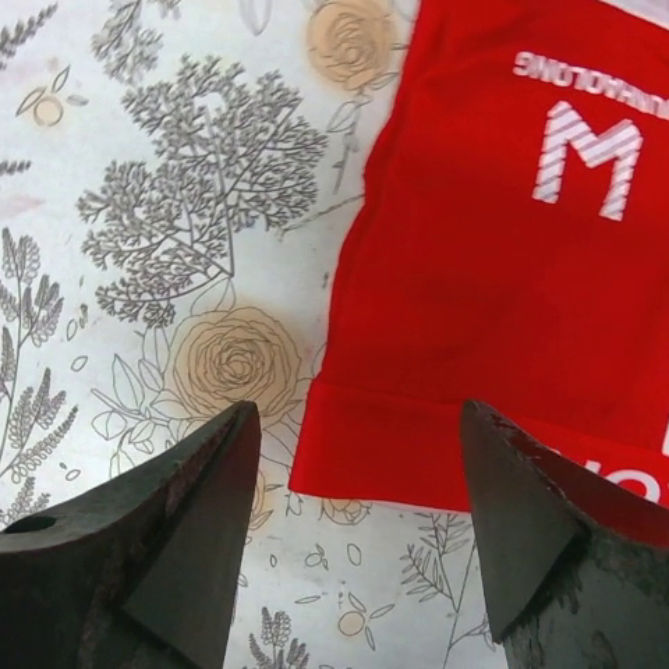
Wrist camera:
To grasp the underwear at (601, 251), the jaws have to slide right.
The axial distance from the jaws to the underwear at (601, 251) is 7 cm.
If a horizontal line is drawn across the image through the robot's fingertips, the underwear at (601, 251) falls above it.
